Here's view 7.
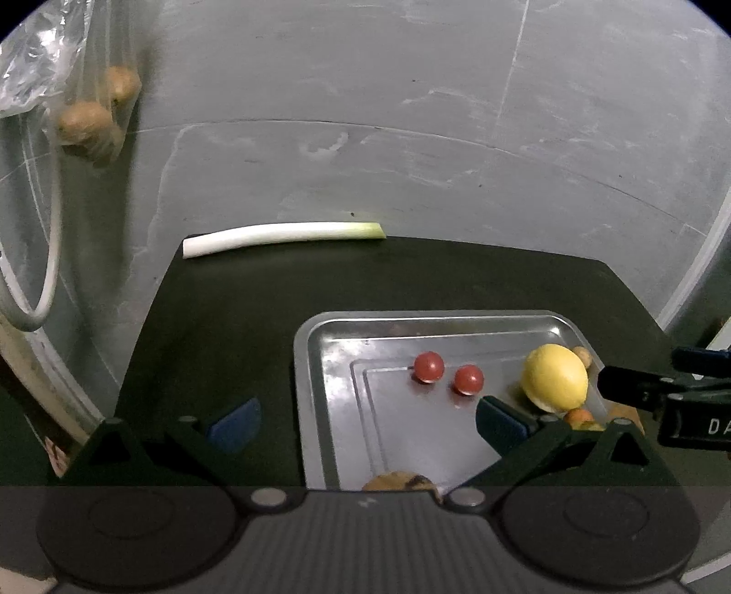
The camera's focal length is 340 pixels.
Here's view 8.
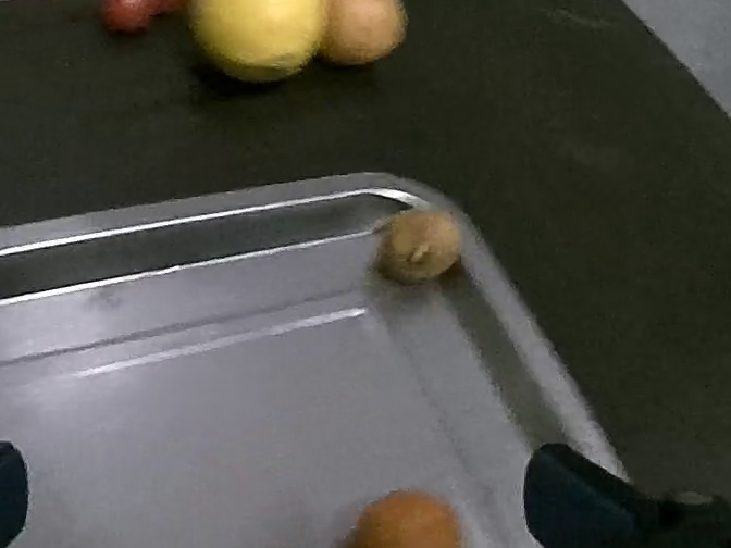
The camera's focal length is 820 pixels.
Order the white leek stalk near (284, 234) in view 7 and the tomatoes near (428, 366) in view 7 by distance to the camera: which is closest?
the tomatoes
